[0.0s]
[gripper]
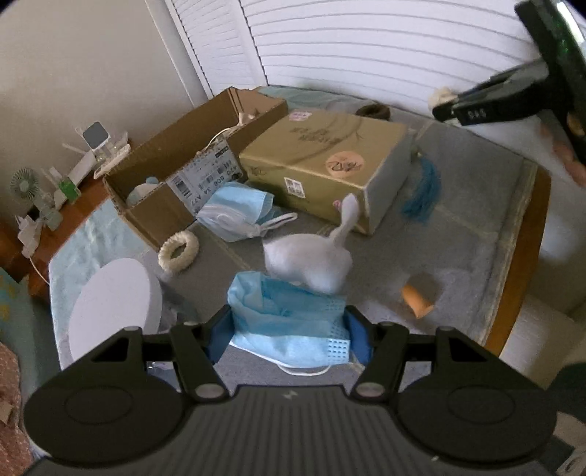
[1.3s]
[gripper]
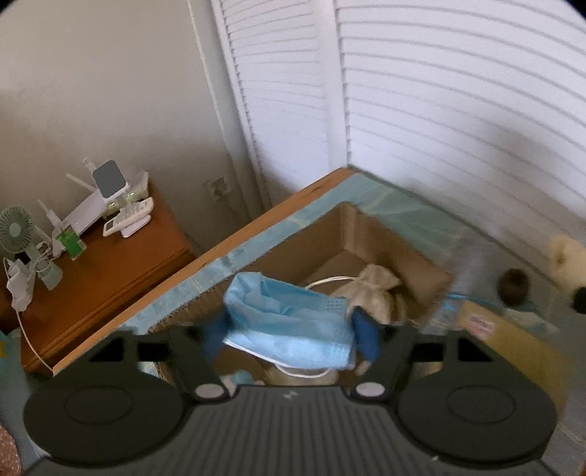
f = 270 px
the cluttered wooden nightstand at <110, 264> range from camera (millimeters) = 463
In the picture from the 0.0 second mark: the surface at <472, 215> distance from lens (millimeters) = 208
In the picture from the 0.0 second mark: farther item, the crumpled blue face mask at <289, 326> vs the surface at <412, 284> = surface at <412, 284>
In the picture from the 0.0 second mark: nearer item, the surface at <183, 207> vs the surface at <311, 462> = surface at <311, 462>
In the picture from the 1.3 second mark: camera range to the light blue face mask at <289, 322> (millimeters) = 131
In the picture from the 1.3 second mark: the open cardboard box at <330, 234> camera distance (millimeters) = 282
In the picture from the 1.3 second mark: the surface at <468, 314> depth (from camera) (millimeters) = 176
